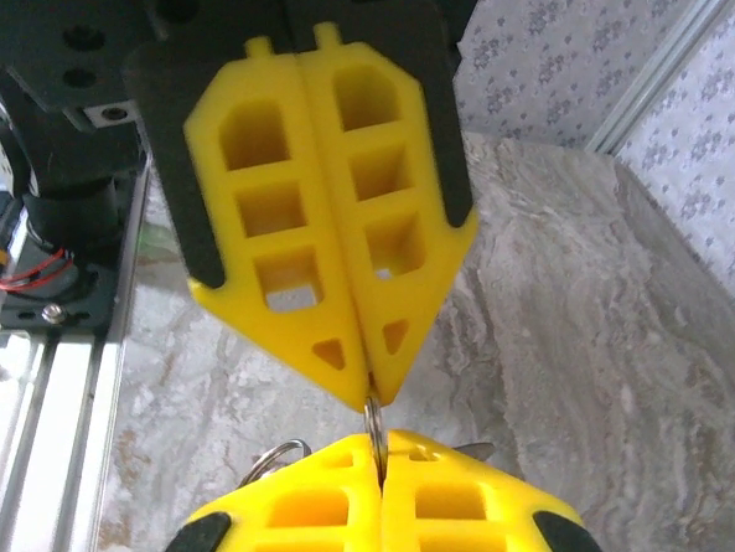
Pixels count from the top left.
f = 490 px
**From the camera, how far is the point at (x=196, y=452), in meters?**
Roughly 0.33 metres.

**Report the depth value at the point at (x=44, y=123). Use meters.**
Roughly 0.30 metres.

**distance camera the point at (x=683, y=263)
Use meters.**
Roughly 0.65 metres.

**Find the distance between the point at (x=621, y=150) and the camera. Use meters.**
Roughly 0.84 metres.

